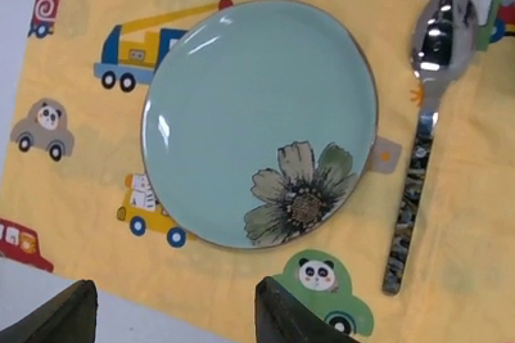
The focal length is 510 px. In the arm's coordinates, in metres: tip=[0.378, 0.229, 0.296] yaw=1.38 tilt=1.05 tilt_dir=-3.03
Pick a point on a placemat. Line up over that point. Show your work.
Placemat: at (496, 302)
Where the gripper would land: (349, 277)
Error right in the image ≈ 0.095 m
Error up in the image ≈ -0.017 m
Image right, in the arm's axes = (cos(yaw), sin(yaw)) = (cos(1.38), sin(1.38)) = (0.190, 0.982)
Image up, in the arm's axes = (-sin(yaw), cos(yaw)) = (-0.982, 0.190)
Move = error right × image right + error up × image up = 0.095 × (0.190, 0.982) + (-0.017) × (-0.982, 0.190) = (0.035, 0.090) m
New position = tip + move = (0.378, 0.229) + (0.035, 0.090) = (0.413, 0.319) m
Distance to move = √(0.035² + 0.090²) = 0.097 m
Lined up already (within 0.02 m)? 0.097 ≥ 0.02, so no
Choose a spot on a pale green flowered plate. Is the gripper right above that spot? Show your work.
Pale green flowered plate: at (262, 103)
Where the gripper would land: (349, 277)
Error right in the image ≈ -0.059 m
Error up in the image ≈ 0.139 m
Image right, in the arm's axes = (cos(yaw), sin(yaw)) = (cos(1.38), sin(1.38)) = (0.190, 0.982)
Image up, in the arm's axes = (-sin(yaw), cos(yaw)) = (-0.982, 0.190)
Move = error right × image right + error up × image up = -0.059 × (0.190, 0.982) + 0.139 × (-0.982, 0.190) = (-0.148, -0.032) m
New position = tip + move = (0.378, 0.229) + (-0.148, -0.032) = (0.230, 0.197) m
Distance to move = √((-0.148)² + (-0.032)²) = 0.151 m
Lined up (within 0.02 m)? 0.151 ≥ 0.02, so no
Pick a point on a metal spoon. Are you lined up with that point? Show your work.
Metal spoon: at (442, 50)
Where the gripper would land: (349, 277)
Error right in the image ≈ 0.073 m
Error up in the image ≈ 0.151 m
Image right, in the arm's axes = (cos(yaw), sin(yaw)) = (cos(1.38), sin(1.38)) = (0.190, 0.982)
Image up, in the arm's axes = (-sin(yaw), cos(yaw)) = (-0.982, 0.190)
Move = error right × image right + error up × image up = 0.073 × (0.190, 0.982) + 0.151 × (-0.982, 0.190) = (-0.134, 0.100) m
New position = tip + move = (0.378, 0.229) + (-0.134, 0.100) = (0.244, 0.329) m
Distance to move = √((-0.134)² + 0.100²) = 0.167 m
Lined up (within 0.02 m)? 0.167 ≥ 0.02, so no
